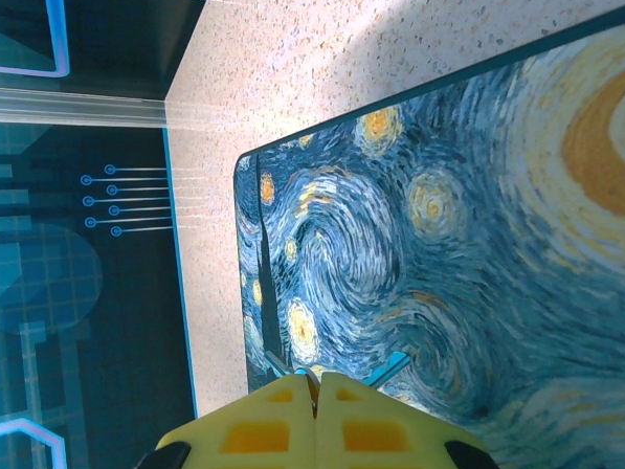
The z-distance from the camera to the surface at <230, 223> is 17.1 inches.
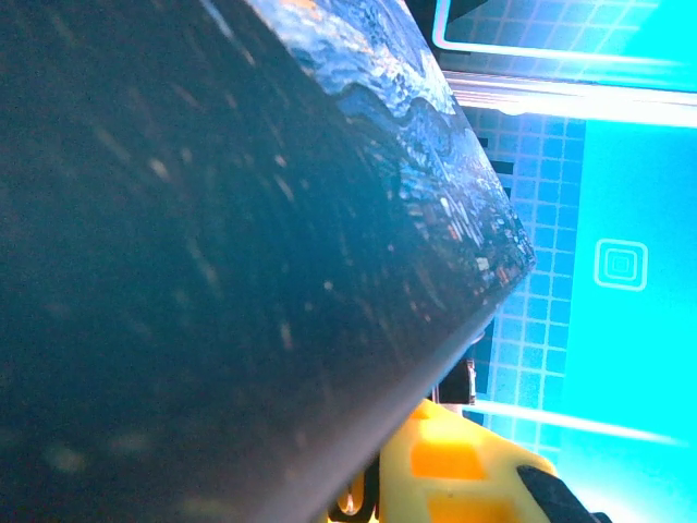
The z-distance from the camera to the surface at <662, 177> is 26.0 inches.
